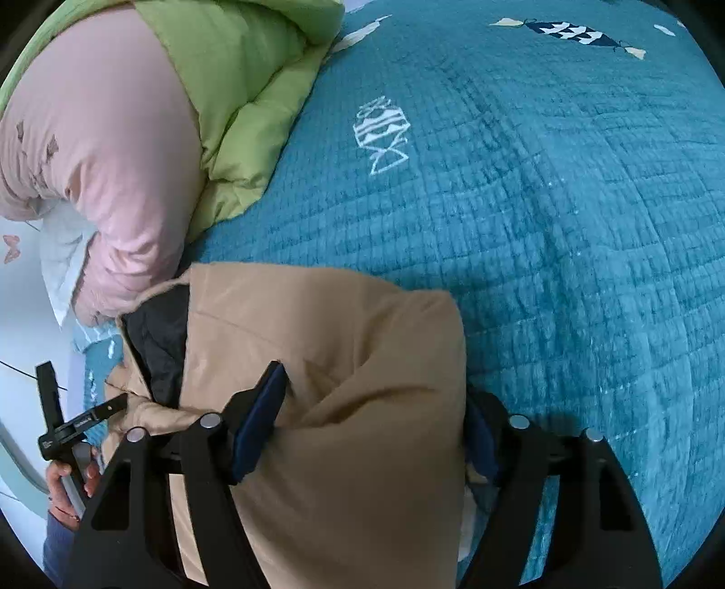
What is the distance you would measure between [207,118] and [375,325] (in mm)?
230

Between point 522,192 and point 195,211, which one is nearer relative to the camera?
point 522,192

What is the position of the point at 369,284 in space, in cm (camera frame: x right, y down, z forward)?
(0.3, -0.5, 11.7)

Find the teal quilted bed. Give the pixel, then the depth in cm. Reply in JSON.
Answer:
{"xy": [566, 226], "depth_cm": 9.0}

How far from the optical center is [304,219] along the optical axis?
0.545ft

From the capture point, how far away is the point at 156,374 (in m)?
0.176

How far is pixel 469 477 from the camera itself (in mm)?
81

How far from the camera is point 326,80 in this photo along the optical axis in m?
0.238

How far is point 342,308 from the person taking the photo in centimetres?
11.9

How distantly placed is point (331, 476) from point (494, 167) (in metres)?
0.147

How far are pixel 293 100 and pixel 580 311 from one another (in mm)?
302

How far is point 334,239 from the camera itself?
0.485ft

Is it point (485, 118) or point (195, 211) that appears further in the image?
point (195, 211)

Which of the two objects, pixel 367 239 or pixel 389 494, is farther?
pixel 367 239

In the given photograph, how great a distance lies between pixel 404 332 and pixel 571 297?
66mm

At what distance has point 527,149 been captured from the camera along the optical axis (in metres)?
0.108

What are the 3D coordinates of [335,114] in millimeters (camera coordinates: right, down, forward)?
(-23, -152, 199)

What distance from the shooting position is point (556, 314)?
85mm
